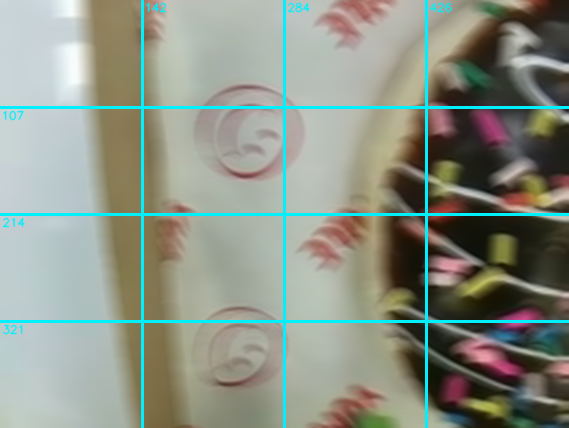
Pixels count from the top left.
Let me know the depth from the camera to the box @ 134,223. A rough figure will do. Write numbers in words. fourteen centimetres
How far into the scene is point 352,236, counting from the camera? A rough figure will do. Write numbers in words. sixteen centimetres
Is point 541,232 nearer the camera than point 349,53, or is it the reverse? point 541,232
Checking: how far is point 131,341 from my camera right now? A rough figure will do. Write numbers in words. fourteen centimetres
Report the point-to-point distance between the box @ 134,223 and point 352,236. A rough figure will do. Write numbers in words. five centimetres
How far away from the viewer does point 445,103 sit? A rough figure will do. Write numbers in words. twelve centimetres
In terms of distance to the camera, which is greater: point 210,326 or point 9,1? point 210,326
